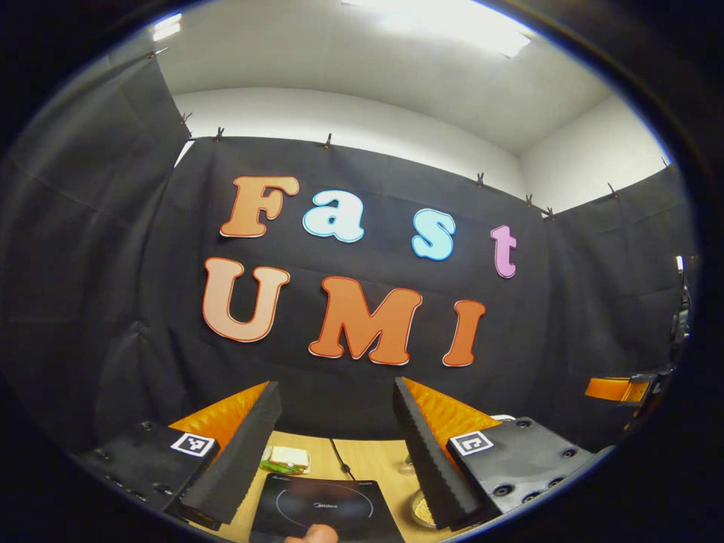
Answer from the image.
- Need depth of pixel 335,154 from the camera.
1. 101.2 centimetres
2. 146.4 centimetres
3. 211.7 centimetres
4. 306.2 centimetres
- 1.
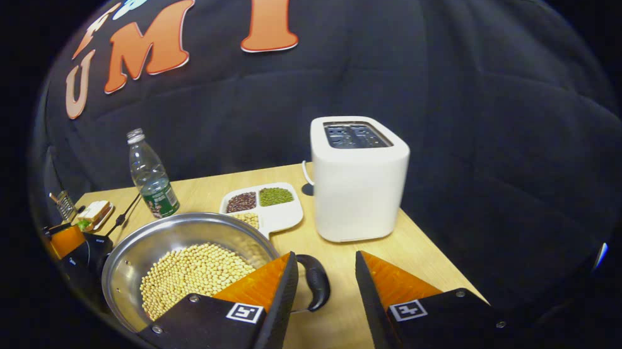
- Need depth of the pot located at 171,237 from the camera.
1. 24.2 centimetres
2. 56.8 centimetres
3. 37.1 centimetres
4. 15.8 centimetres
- 1.
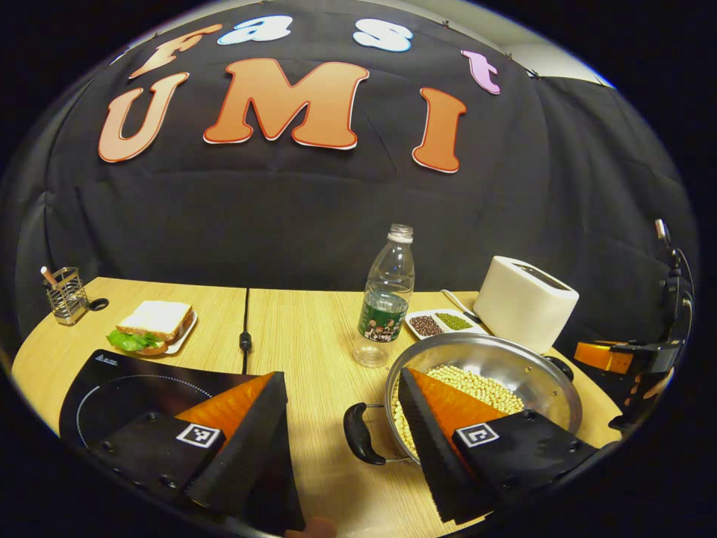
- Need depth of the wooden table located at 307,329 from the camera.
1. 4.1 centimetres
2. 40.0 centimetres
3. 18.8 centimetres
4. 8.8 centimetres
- 2.
